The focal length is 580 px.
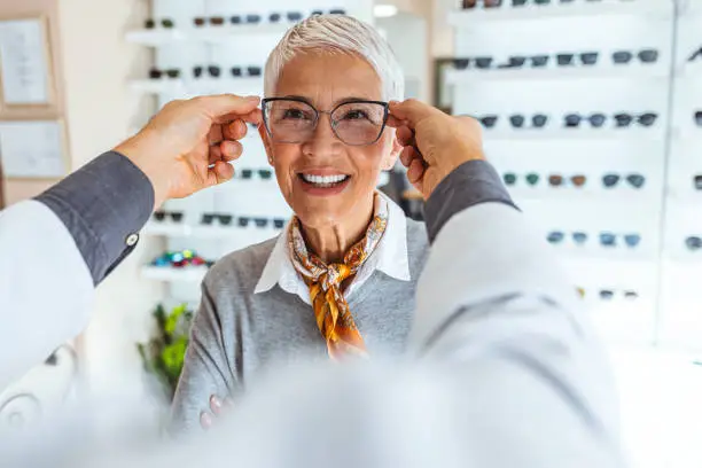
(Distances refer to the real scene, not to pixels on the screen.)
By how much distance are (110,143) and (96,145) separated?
11 cm

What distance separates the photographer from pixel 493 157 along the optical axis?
11.1 feet

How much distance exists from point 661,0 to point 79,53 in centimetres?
309

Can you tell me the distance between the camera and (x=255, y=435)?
227mm

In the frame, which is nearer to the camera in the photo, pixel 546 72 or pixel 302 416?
pixel 302 416

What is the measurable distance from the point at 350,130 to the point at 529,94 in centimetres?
246

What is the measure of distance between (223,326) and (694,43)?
114 inches

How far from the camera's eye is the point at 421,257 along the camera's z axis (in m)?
1.24

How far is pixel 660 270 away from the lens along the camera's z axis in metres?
3.07

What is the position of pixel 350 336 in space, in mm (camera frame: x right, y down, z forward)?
(-1, 190, 1072)

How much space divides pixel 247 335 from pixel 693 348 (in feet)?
9.24

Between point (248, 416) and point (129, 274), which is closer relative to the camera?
point (248, 416)

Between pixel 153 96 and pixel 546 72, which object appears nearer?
pixel 546 72

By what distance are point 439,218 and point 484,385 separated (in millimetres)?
241

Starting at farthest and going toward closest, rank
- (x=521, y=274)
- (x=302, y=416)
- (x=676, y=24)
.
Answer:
(x=676, y=24)
(x=521, y=274)
(x=302, y=416)

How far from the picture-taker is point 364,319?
117 centimetres

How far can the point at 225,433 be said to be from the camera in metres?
0.23

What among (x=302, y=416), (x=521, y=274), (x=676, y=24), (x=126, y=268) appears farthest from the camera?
(x=126, y=268)

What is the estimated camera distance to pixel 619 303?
3.20m

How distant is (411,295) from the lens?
3.89 feet

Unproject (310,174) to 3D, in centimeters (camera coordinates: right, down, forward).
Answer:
(-8, -12, 120)

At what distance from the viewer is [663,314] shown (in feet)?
10.3

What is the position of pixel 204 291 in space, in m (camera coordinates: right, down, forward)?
(-0.31, 0.12, 1.23)
